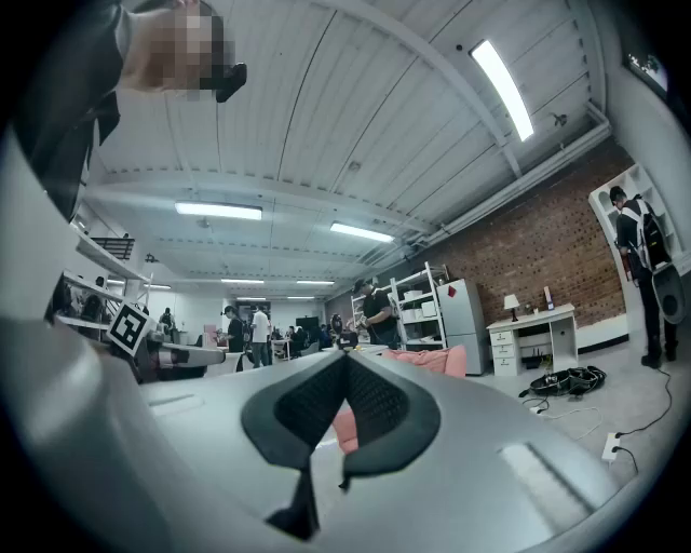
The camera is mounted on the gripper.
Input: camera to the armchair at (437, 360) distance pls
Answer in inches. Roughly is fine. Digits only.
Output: 36
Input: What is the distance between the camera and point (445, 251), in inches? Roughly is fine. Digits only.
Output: 120
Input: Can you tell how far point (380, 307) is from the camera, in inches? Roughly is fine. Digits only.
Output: 84
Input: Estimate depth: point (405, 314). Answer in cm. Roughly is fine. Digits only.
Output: 318
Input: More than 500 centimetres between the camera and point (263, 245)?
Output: no
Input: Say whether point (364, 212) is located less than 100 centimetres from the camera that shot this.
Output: no
